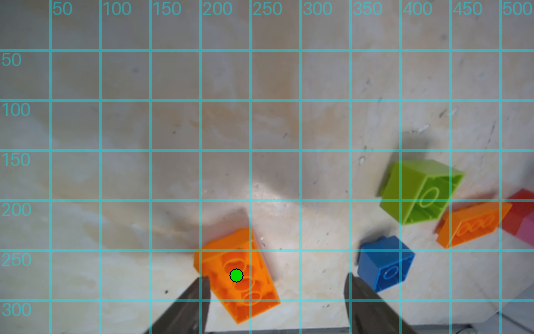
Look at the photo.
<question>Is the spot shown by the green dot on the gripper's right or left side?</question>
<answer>Left, I think.</answer>
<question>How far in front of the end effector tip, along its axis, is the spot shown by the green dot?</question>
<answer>Roughly 0.6cm ahead of the tips.</answer>
